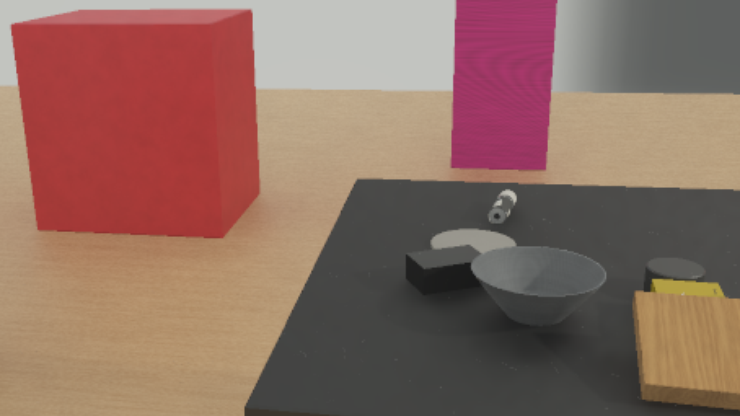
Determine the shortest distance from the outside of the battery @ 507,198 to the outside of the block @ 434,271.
14.2 cm

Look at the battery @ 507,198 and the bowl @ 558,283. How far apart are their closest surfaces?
17.9 cm

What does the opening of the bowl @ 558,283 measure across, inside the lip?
11.0 cm

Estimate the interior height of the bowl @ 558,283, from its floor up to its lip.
3.3 cm

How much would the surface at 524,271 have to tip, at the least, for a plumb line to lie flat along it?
38 degrees

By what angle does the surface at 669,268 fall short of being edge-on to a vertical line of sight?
88 degrees

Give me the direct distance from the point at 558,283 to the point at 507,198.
24.6 cm

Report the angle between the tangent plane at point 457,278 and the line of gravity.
0 degrees

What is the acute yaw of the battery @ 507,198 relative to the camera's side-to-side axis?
72 degrees

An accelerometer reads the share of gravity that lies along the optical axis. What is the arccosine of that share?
72 degrees

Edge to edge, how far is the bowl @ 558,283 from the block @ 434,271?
1.9 cm

